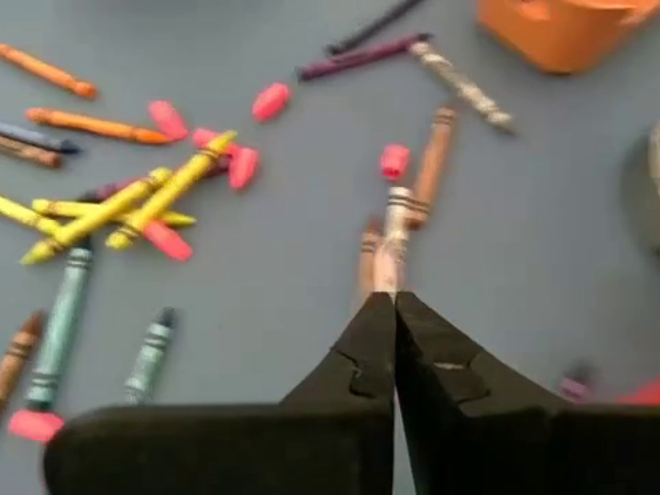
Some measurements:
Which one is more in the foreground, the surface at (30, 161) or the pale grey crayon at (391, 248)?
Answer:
The pale grey crayon at (391, 248).
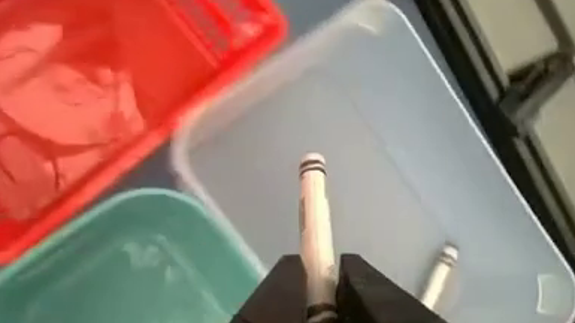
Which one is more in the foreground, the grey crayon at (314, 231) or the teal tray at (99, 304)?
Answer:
The grey crayon.
